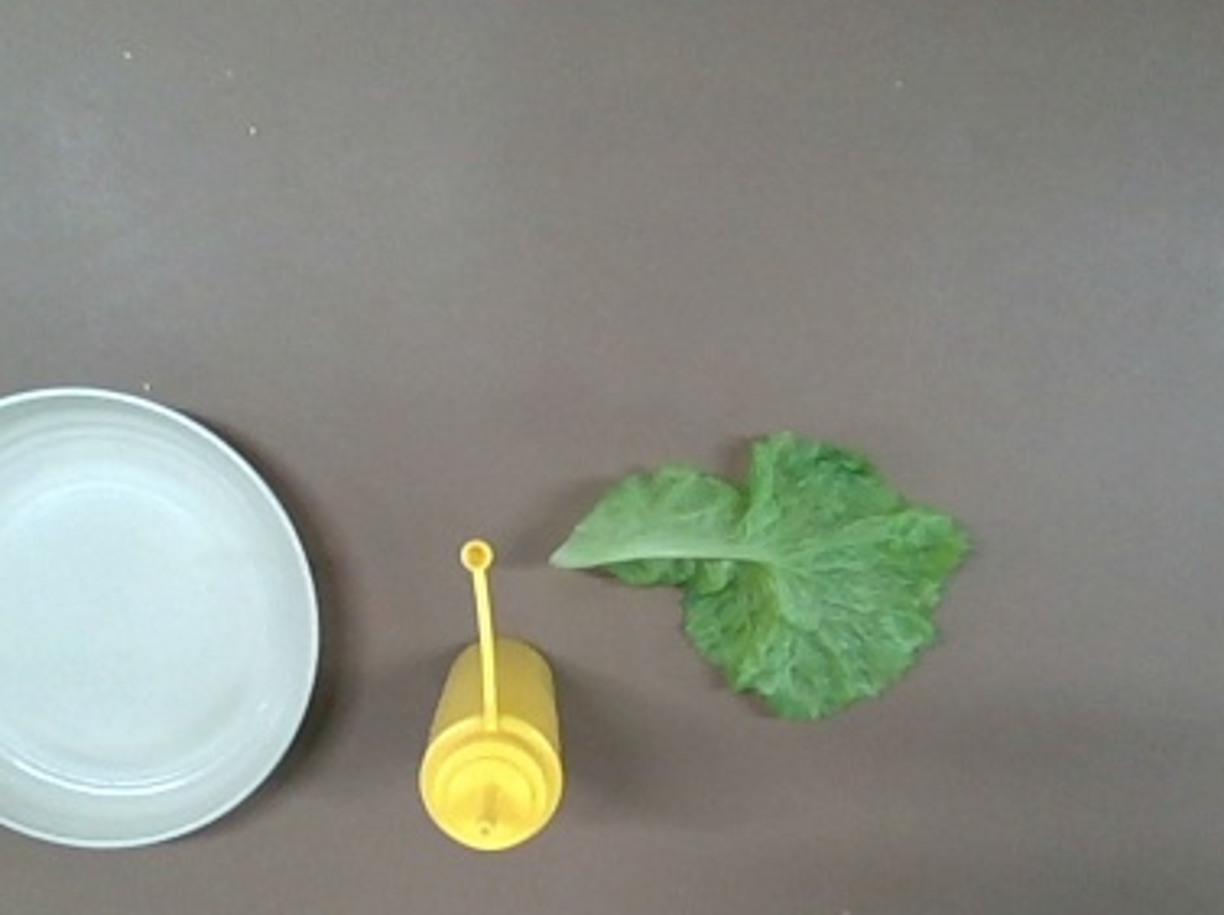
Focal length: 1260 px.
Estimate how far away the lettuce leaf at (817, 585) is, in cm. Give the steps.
Actual size ~ 14.0 cm
Opposite edges: (652, 470), (916, 654)
Size in the image = sqrt((916 - 652)**2 + (654 - 470)**2) = 322 px
Depth = focal length * actual size / size in the image = 1260 * 14.0 / 322 = 54.8 cm
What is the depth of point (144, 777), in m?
0.560
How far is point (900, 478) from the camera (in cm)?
54.2
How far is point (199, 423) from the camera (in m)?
0.541
